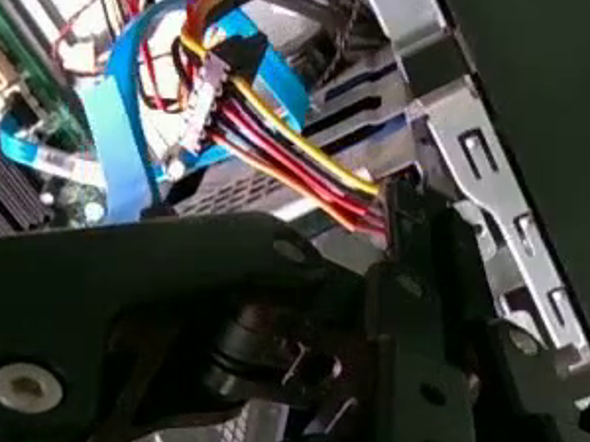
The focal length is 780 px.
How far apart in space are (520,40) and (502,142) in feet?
0.073

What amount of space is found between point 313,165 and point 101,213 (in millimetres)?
210

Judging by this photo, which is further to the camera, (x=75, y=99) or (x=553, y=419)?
(x=75, y=99)

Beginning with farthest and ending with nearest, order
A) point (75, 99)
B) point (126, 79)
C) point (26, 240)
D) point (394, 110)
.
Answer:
point (75, 99)
point (394, 110)
point (126, 79)
point (26, 240)

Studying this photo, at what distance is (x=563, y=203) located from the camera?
0.549ft

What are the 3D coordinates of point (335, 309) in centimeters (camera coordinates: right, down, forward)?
(0.6, 1.3, 11.5)

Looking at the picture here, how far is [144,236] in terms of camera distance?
0.101 metres

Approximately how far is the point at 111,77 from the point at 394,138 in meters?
0.089

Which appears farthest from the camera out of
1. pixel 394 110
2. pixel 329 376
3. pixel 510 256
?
pixel 394 110

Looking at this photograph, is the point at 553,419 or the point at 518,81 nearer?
the point at 553,419

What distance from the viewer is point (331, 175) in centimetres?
15.8

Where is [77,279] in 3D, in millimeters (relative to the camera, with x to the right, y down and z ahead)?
(-24, 7, 88)

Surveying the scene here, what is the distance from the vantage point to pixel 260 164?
0.160 m

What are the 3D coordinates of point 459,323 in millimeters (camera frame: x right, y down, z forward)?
(27, 17, 127)

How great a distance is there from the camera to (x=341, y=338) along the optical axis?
0.364 ft

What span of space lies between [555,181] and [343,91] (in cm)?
12.0

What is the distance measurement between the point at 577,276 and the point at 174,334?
110 mm

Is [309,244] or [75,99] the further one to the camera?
[75,99]

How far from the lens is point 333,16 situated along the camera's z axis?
0.255 meters

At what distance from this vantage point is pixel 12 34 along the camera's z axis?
0.323 meters

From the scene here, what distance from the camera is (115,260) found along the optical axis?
0.310ft

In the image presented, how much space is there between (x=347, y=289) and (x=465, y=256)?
0.034 metres

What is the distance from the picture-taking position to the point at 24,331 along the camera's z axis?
78mm
